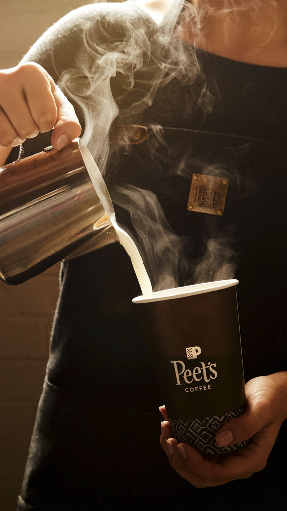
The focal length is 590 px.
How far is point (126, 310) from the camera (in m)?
0.681
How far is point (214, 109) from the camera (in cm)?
65.6
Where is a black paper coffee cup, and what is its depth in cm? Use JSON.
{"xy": [197, 358], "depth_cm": 48.3}
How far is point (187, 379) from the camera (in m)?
0.486
